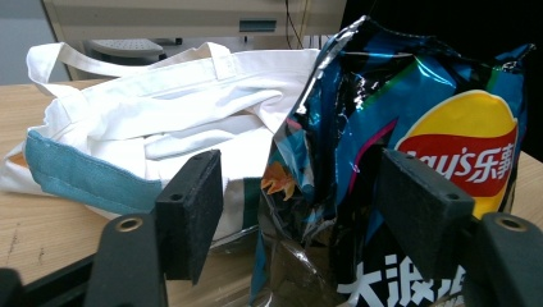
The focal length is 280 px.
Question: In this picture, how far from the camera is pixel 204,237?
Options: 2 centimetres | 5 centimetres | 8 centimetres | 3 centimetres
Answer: 8 centimetres

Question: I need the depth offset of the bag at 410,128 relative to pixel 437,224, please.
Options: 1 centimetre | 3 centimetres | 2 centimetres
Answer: 3 centimetres

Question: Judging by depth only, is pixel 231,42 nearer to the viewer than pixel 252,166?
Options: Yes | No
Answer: No

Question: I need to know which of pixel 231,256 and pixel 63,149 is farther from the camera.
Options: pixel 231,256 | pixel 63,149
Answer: pixel 231,256

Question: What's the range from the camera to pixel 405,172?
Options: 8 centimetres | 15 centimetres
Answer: 8 centimetres

